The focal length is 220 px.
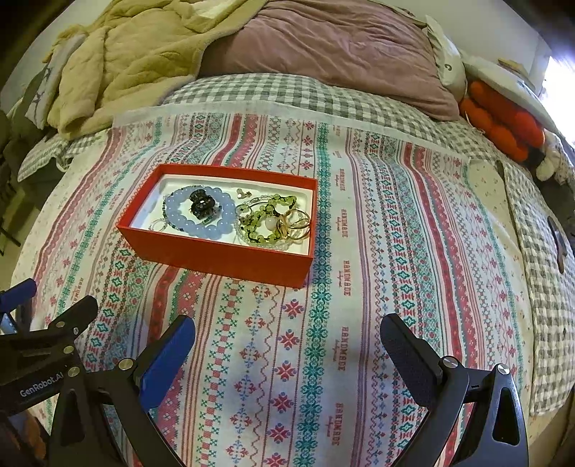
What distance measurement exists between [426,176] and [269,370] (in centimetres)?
36.9

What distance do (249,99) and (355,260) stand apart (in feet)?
1.13

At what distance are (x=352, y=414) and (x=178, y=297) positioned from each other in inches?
7.46

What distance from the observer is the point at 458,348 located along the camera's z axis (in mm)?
173

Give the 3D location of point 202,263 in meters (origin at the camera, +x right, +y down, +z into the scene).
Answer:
(-0.077, 0.010, 0.188)

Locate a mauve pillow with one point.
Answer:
[341,47]

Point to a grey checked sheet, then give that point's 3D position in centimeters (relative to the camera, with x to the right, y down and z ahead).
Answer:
(288, 93), at (-0.1, -30.7, 34.9)

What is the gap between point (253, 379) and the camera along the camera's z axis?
6.33 inches

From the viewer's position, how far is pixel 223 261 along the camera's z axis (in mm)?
179

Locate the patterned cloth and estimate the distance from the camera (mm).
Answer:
(395,252), 232 mm

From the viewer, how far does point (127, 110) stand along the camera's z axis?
301 mm

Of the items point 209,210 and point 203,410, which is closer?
point 203,410

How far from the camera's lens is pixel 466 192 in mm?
303

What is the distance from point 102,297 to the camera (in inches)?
6.84

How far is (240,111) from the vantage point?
1.065 feet

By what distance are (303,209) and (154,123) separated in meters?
0.36

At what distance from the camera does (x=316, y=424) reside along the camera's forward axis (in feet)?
0.47

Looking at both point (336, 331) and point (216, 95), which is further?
point (216, 95)

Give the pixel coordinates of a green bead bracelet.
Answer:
(259, 223)

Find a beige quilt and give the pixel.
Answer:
(137, 54)

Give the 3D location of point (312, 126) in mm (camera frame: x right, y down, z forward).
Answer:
(40, -210, 325)

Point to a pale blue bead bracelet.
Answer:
[187, 217]

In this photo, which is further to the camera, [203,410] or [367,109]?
[367,109]
